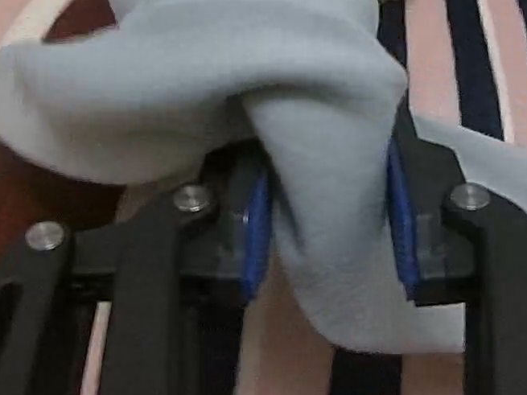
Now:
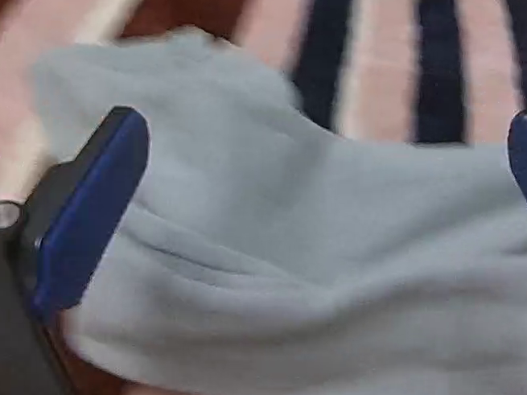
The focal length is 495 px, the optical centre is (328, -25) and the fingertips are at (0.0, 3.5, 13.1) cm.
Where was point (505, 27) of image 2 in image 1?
[450, 74]
